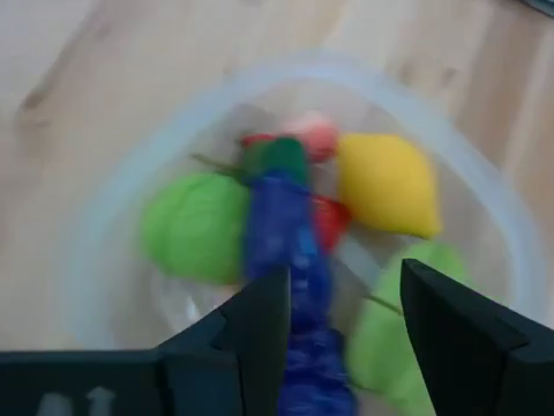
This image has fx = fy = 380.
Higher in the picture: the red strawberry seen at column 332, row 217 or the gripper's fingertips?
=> the red strawberry seen at column 332, row 217
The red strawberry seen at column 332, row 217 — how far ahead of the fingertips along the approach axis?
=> approx. 60 mm
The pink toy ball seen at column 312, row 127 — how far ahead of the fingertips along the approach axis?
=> approx. 85 mm
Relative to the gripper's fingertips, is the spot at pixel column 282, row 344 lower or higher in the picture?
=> lower
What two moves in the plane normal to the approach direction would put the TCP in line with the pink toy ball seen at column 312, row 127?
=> left 9 mm and up 32 mm
